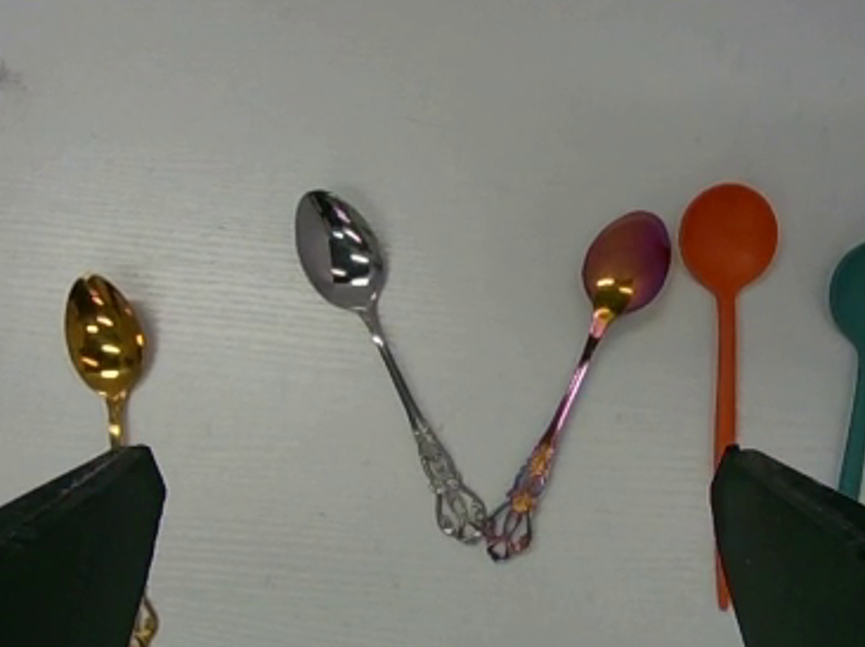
Query: In a 180-degree rotated copy of this photo, is the gripper to the right of the orange spoon at (x=726, y=237)?
Result: yes
Query: Someone meant to say 'the left one' of the purple-tinted spoon at (x=625, y=265) and the silver spoon at (x=341, y=246), as the camera sees them, but said 'the right one' by mistake. Which did they intend, the silver spoon at (x=341, y=246) or the purple-tinted spoon at (x=625, y=265)?
Result: the silver spoon
Query: Sliding the silver spoon at (x=341, y=246) away from the orange spoon at (x=726, y=237)? Push it left or right, as the camera sees it?
Result: left
Query: If the arm swaps the places of the gold spoon at (x=107, y=336) and the purple-tinted spoon at (x=625, y=265), which way does the purple-tinted spoon at (x=625, y=265) travel in the image, right or left?
Result: left
